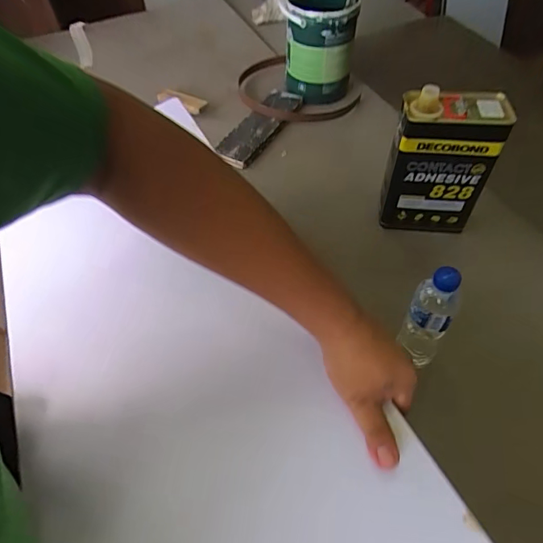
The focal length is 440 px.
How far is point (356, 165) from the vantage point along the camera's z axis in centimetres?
86.3

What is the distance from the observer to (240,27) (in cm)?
151.4

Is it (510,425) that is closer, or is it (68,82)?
(68,82)

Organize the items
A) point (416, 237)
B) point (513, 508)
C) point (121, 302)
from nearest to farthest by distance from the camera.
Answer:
1. point (121, 302)
2. point (513, 508)
3. point (416, 237)

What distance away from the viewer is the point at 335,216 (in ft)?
3.050

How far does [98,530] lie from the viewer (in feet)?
1.276

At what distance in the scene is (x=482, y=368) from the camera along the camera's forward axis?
0.725m

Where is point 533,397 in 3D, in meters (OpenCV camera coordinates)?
(0.401, 0.192, 0.674)

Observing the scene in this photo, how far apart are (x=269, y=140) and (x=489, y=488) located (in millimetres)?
815

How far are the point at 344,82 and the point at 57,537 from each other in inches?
41.61

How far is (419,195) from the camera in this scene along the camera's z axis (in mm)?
794

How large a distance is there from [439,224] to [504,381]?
0.304 m

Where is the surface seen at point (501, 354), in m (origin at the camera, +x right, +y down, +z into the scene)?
(0.382, 0.138, 0.730)

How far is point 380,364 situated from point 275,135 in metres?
0.786

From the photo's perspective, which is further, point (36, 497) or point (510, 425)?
point (510, 425)

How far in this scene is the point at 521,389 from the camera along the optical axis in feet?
2.252

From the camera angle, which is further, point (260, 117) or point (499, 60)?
point (499, 60)

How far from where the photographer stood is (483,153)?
0.716 m

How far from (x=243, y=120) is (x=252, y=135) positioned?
0.092m

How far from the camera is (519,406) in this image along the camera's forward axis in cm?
68.0

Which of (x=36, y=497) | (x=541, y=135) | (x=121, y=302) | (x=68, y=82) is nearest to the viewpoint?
(x=68, y=82)

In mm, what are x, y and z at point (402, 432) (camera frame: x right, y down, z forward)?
(111, 136, 370)

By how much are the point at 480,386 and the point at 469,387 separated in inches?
0.65
